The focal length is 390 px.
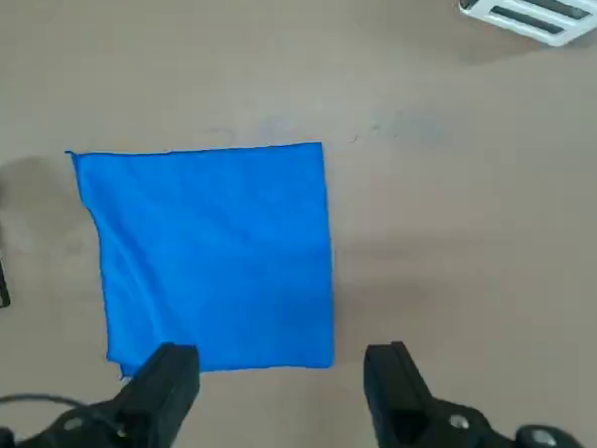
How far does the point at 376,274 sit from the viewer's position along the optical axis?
1.987 ft

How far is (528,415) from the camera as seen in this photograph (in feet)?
2.036

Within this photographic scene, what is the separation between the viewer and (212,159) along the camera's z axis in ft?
1.949

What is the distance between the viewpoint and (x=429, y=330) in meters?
0.612

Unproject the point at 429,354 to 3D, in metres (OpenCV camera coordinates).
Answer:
(0.211, 0.211, 0.617)

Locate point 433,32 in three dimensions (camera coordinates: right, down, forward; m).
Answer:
(0.196, -0.278, 0.559)

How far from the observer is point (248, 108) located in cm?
58.6

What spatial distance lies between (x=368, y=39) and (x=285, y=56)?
0.408 ft

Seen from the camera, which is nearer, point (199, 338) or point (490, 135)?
point (490, 135)

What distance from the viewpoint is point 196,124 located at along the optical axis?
23.36 inches

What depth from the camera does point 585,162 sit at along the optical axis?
0.568 m

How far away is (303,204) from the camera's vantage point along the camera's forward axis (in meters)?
0.594

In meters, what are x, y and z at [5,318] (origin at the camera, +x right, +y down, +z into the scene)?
(-0.483, 0.156, 0.649)

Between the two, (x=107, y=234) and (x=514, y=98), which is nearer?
(x=514, y=98)

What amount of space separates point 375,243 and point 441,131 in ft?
0.638

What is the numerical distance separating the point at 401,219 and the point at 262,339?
0.290 metres

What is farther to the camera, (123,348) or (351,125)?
(123,348)

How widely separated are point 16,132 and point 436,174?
2.126ft

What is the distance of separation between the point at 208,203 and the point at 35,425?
19.38 inches

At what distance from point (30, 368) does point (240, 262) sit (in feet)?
1.329

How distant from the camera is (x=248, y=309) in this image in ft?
2.032
